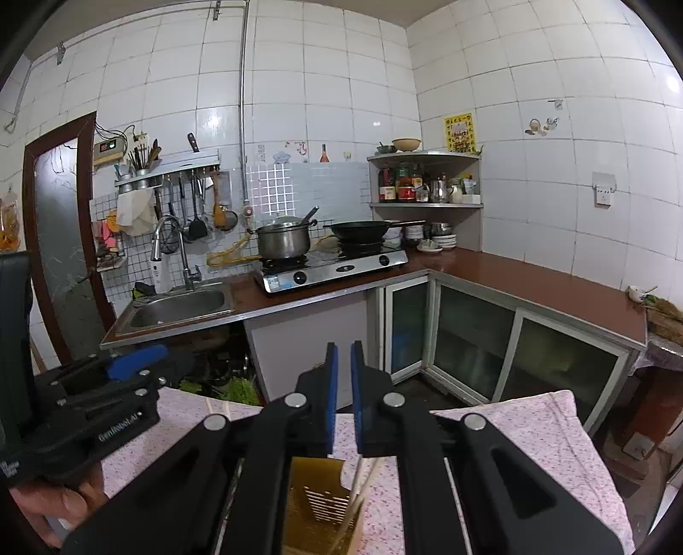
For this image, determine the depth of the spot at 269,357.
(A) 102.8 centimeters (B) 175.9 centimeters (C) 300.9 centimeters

(A) 102.8 centimeters

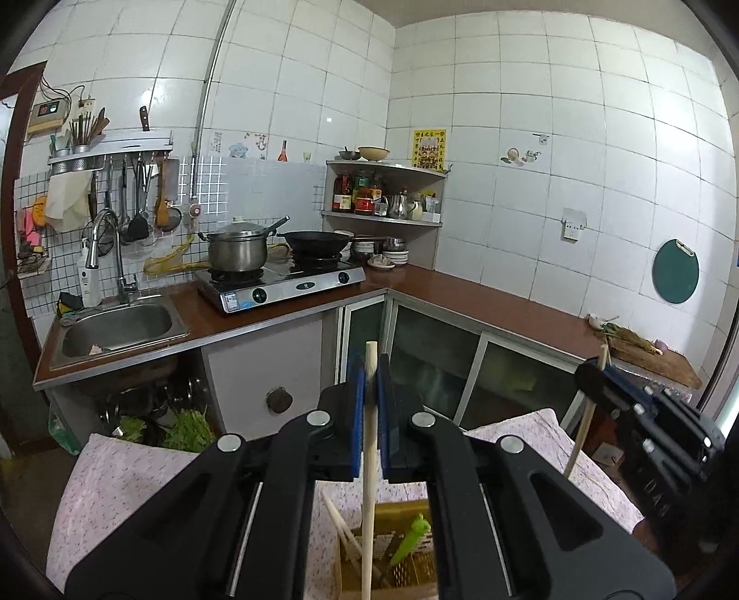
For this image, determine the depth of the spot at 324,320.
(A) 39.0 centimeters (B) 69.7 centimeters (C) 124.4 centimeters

(C) 124.4 centimeters

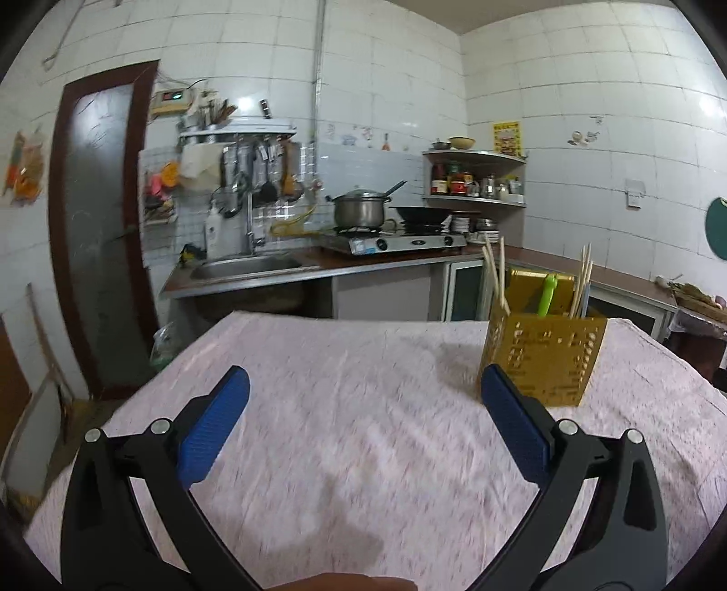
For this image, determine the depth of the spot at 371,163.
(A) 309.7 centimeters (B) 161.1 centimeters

(B) 161.1 centimeters

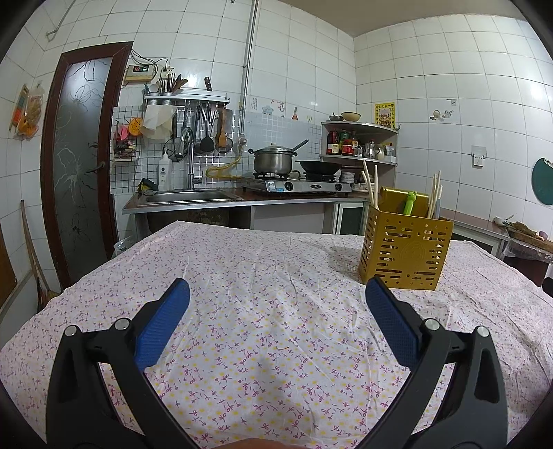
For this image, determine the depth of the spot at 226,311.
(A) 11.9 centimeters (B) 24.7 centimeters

(B) 24.7 centimeters

